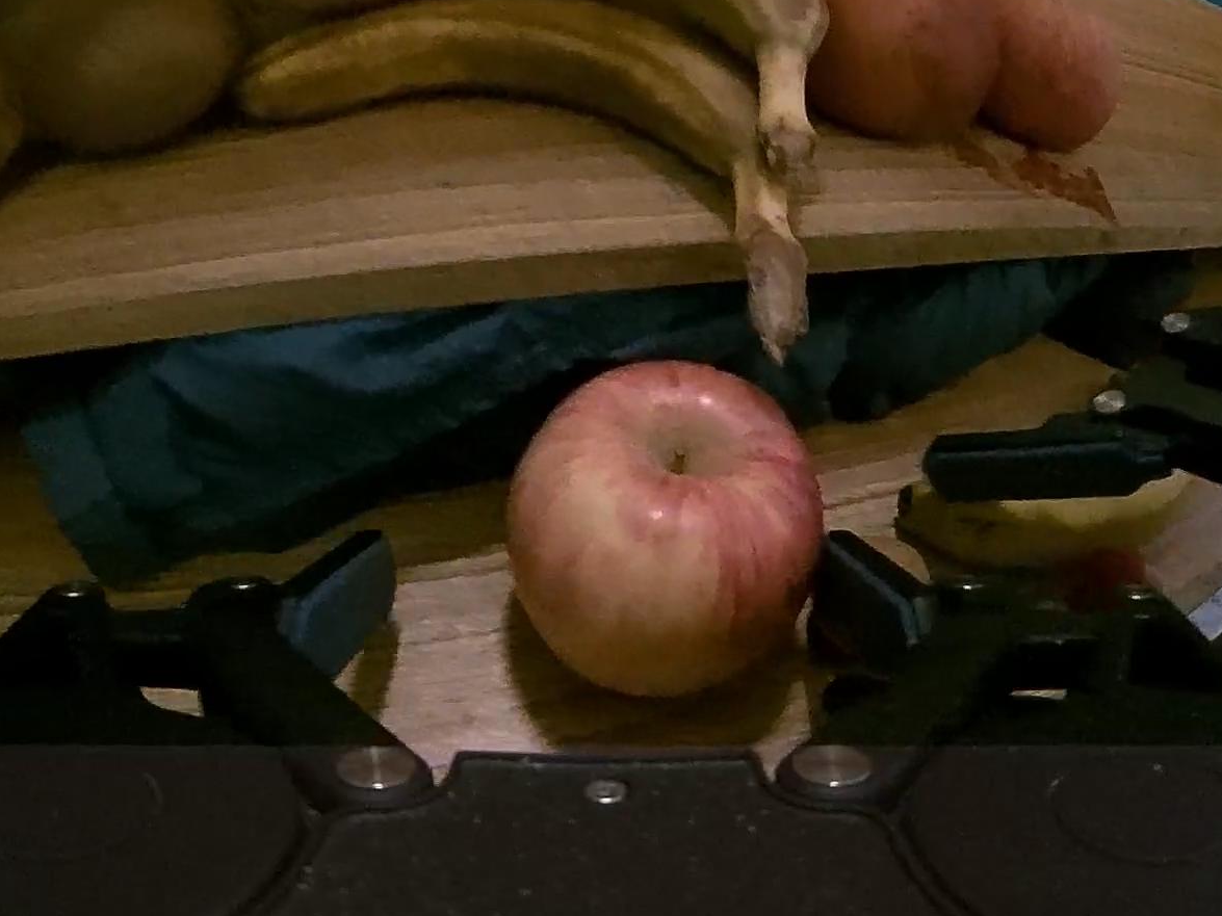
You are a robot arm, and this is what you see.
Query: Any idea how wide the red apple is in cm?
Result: 5.7 cm
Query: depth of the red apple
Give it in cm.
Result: 12.8 cm
